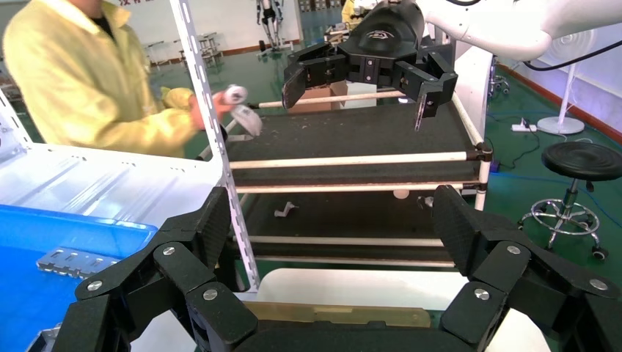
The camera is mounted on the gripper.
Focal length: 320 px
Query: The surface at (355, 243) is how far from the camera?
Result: Roughly 135 centimetres from the viewpoint.
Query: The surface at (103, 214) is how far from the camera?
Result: Roughly 55 centimetres from the viewpoint.
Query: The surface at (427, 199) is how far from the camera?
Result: Roughly 163 centimetres from the viewpoint.
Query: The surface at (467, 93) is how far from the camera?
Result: Roughly 166 centimetres from the viewpoint.
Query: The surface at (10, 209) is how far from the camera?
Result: Roughly 44 centimetres from the viewpoint.
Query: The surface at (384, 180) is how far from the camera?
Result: Roughly 111 centimetres from the viewpoint.
